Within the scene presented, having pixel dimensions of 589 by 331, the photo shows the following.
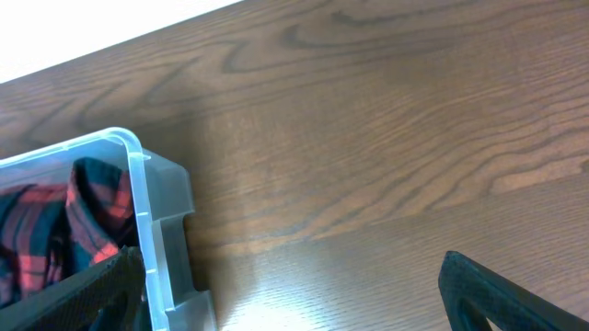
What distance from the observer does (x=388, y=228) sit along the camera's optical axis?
14.19 inches

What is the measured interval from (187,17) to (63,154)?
10.37 inches

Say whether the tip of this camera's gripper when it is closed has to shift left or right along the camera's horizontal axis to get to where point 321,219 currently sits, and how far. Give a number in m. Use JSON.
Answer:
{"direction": "right", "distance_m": 0.037}

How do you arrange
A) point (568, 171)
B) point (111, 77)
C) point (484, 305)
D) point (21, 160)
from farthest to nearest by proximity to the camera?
point (111, 77), point (568, 171), point (21, 160), point (484, 305)

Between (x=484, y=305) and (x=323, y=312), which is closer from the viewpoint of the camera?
(x=484, y=305)

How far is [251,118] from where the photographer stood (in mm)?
404

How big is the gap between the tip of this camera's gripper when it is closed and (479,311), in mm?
52

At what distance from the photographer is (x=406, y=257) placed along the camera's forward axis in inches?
13.90

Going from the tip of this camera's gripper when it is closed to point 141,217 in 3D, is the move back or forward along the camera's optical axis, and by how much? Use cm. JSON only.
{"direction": "forward", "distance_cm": 17.0}

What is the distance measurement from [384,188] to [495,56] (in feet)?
0.71

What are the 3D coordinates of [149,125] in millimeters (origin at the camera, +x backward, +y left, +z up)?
(-425, 203, 55)

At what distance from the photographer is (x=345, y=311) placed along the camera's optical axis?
1.165ft

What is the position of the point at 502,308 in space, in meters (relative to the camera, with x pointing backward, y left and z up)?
(-0.067, -0.048, -0.033)

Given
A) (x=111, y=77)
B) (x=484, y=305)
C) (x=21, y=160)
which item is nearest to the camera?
(x=484, y=305)

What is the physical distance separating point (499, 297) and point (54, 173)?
0.36 m

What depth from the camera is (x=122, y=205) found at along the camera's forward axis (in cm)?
26.9

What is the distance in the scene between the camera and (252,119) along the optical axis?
1.323ft

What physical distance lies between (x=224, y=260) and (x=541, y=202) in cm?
38.6

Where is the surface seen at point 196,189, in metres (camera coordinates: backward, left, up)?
(-0.402, 0.128, -0.035)

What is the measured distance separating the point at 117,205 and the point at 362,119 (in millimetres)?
288

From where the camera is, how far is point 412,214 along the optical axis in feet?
1.18

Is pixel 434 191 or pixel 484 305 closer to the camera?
pixel 484 305

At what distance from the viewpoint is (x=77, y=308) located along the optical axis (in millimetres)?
66

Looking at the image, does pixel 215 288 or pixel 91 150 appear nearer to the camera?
pixel 91 150

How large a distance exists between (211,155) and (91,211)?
17.1 cm

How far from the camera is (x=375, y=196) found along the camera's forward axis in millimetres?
367

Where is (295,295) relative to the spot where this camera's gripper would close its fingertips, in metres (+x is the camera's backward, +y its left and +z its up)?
(-0.271, -0.005, -0.127)
